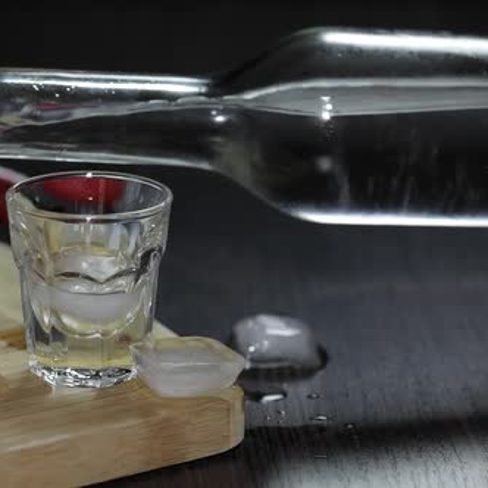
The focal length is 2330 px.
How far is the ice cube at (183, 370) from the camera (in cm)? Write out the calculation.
Edge pixels: (135, 365), (247, 365)
True span: about 3.2 cm
Span in the image = 247 - 135 = 112 px
Distance from the camera = focal length * true span / span in the image = 2330 * 3.2 / 112 = 66.6 cm
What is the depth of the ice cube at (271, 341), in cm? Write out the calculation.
Edge pixels: (233, 342), (316, 341)
True span: about 2.6 cm
Span in the image = sqrt((316 - 233)^2 + (342 - 341)^2) = 83 px
Distance from the camera = focal length * true span / span in the image = 2330 * 2.6 / 83 = 73.0 cm
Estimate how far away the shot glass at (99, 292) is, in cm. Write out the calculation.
Edge pixels: (88, 171), (88, 387)
True span: about 6.2 cm
Span in the image = 387 - 171 = 216 px
Distance from the camera = focal length * true span / span in the image = 2330 * 6.2 / 216 = 66.9 cm
